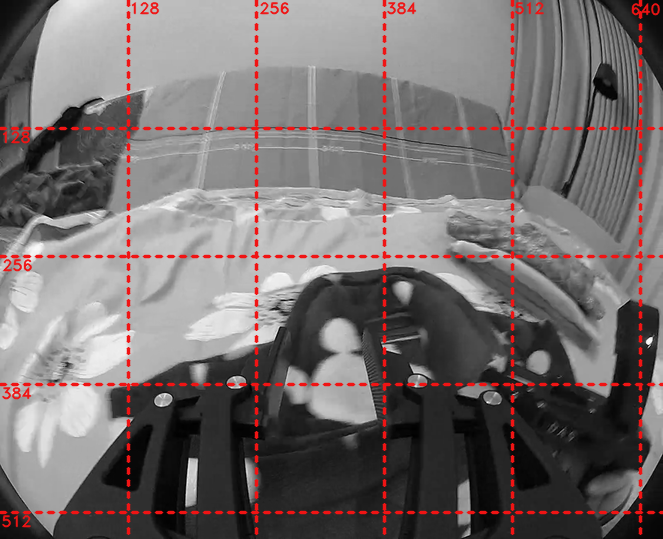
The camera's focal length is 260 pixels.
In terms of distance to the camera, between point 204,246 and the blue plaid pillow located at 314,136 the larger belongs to the blue plaid pillow located at 314,136.
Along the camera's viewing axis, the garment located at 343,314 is 21.3 cm out.
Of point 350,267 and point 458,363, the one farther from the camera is point 350,267.
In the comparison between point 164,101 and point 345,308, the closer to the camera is point 345,308.
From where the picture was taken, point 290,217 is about 55.2 cm away.
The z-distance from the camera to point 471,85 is 88.1 cm.
